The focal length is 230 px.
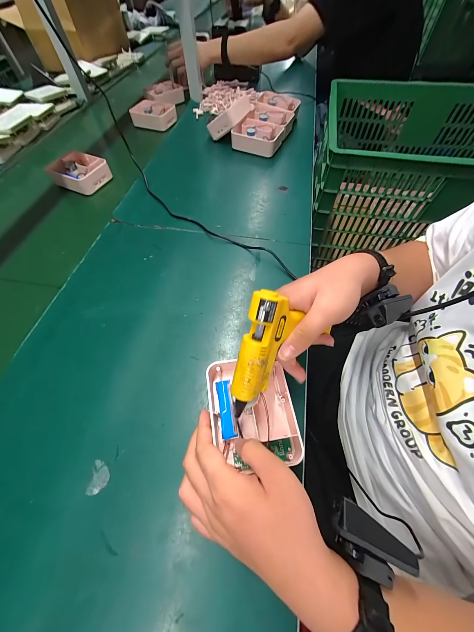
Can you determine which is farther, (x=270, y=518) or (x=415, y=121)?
(x=415, y=121)

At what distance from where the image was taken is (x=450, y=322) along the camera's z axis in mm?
283

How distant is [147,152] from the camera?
810mm

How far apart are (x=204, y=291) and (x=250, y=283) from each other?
85 mm

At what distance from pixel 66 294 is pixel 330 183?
0.64m

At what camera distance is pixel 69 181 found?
56.5 cm

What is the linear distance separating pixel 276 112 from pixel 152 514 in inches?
37.85

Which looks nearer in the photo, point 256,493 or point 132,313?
point 256,493

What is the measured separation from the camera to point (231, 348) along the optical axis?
14.23 inches

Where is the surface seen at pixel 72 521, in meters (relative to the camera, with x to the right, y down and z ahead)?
(-0.181, 0.225, 0.256)

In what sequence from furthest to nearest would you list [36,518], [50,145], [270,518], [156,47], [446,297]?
[156,47]
[50,145]
[446,297]
[36,518]
[270,518]

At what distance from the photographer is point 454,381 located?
266mm

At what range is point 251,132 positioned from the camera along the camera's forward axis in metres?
0.64

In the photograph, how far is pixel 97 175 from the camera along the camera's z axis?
22.88 inches

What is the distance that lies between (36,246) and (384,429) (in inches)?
30.39

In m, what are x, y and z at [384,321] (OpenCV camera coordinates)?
(0.174, 0.006, 0.274)

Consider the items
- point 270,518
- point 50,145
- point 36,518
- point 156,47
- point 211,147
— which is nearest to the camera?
point 270,518

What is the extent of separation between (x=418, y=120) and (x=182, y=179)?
0.81 meters

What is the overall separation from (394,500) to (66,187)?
92.1 cm

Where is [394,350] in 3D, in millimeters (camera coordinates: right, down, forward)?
(265, 58, 393)

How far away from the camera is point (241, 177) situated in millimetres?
648

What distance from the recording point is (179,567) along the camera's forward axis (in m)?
0.24

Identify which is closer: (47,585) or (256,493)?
(256,493)
